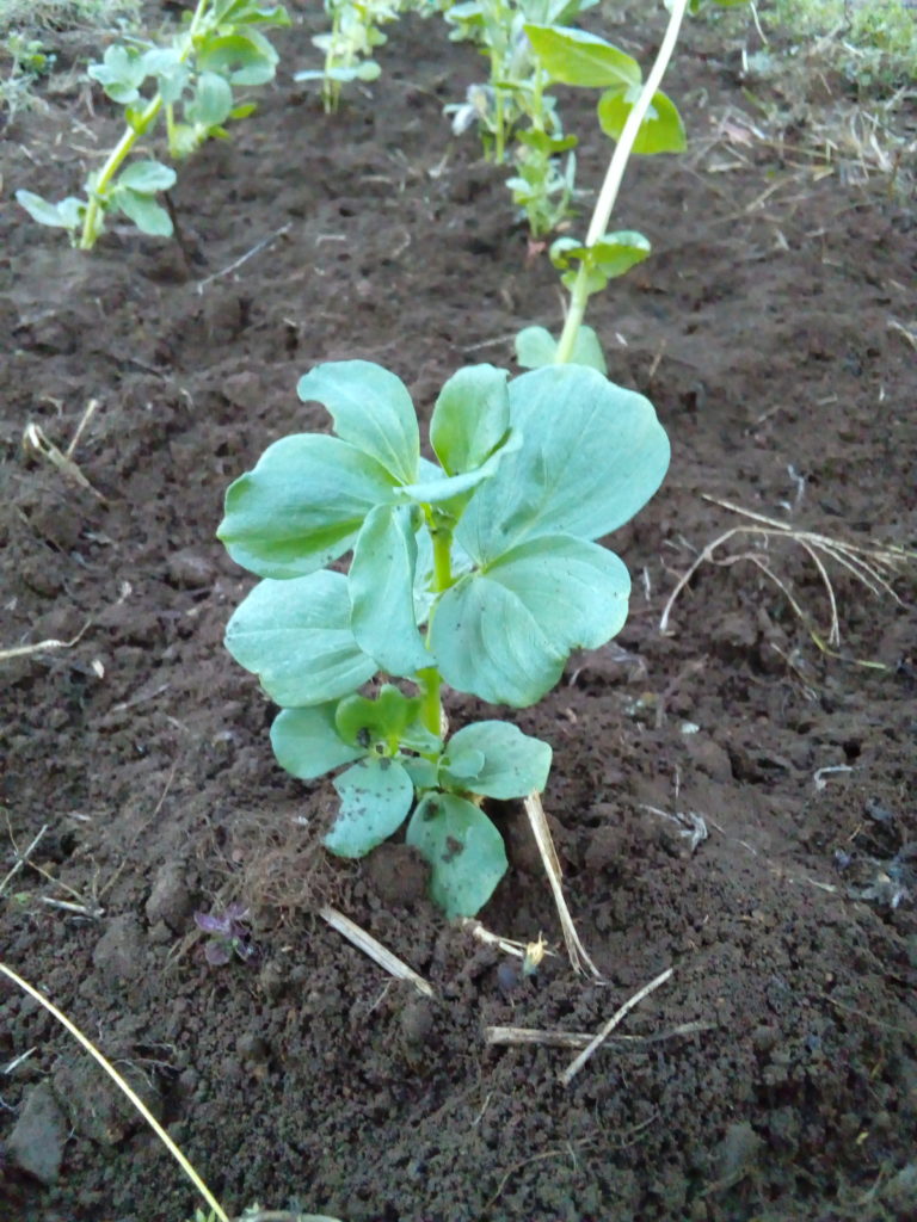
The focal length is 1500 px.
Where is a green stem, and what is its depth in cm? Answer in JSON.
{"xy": [439, 587], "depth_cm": 49.7}
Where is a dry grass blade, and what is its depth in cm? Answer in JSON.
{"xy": [582, 1036], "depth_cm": 50.0}
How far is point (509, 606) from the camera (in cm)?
47.4
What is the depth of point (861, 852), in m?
0.571
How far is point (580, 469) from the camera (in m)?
0.482
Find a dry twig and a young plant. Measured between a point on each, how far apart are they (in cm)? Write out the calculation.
Dry twig: pixel (555, 886), depth ≈ 53.8 cm
Young plant: pixel (435, 591), depth ≈ 50.0 cm
Offset in the image plane ≈ 11.4 cm
Depth offset = 53.8 - 50.0 = 3.8 cm
Distance = √(offset in the image plane² + depth offset²) = √(11.4² + 3.8²) = 12.0 cm
